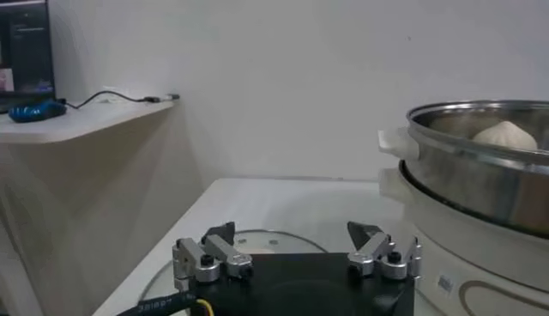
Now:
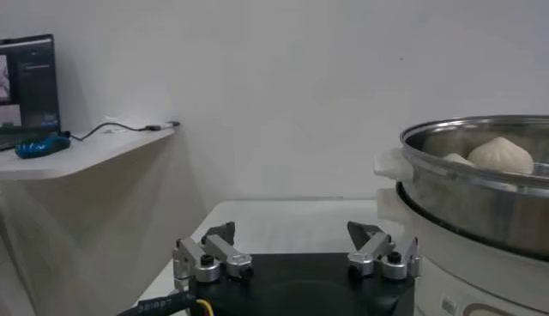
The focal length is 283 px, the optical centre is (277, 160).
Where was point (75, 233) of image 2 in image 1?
[69, 204]
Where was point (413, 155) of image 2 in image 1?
[420, 133]
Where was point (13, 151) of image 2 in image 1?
[6, 115]
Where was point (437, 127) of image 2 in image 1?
[444, 109]
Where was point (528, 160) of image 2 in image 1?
[533, 145]
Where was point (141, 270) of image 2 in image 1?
[137, 243]
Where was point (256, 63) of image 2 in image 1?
[260, 37]
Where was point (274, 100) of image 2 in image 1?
[277, 77]
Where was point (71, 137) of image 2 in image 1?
[67, 105]
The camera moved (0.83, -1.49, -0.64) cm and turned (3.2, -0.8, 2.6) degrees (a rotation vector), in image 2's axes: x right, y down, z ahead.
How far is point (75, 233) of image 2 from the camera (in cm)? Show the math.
In image 1: (69, 204)
Lens distortion: small
With the camera's turn undone = (69, 204) rotated by (-3.2, 0.8, -2.6) degrees = (75, 229)
Shift in y = 229 - 233 = -4 px, too small to triangulate
Depth: about 87.1 cm
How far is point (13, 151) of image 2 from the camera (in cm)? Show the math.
In image 1: (6, 115)
Lens distortion: small
With the camera's turn undone = (6, 115) rotated by (-3.2, 0.8, -2.6) degrees = (14, 144)
Shift in y = 144 - 151 = -7 px, too small to triangulate
Depth: about 57.8 cm
